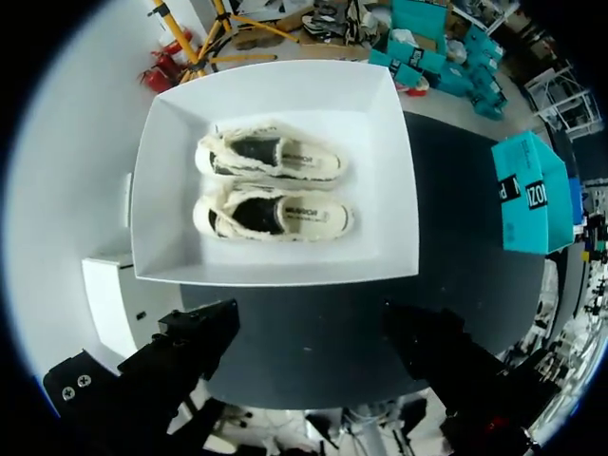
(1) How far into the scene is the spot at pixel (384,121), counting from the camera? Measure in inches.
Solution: About 10.4 in
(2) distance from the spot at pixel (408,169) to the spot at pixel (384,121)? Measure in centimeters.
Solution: About 11.0 cm
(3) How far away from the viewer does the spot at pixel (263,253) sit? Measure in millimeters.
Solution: About 341 mm
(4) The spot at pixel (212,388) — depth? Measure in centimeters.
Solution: About 34.9 cm
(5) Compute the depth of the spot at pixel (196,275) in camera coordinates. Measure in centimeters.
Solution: About 24.6 cm
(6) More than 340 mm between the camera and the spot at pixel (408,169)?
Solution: No
